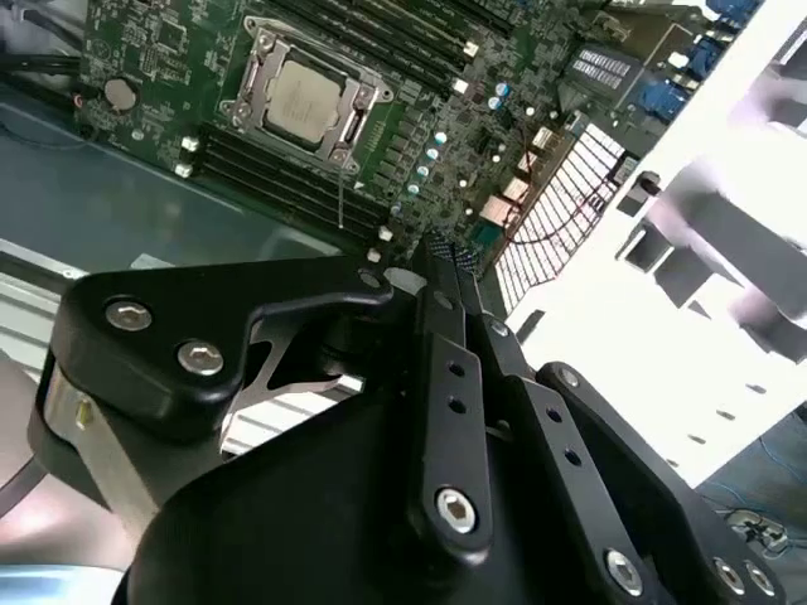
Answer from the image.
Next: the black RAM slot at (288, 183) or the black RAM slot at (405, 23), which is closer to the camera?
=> The black RAM slot at (405, 23)
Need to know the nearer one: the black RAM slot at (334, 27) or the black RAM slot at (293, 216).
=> The black RAM slot at (334, 27)
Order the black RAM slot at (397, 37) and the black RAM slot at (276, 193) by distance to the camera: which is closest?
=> The black RAM slot at (397, 37)
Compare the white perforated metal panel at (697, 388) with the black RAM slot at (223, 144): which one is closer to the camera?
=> The black RAM slot
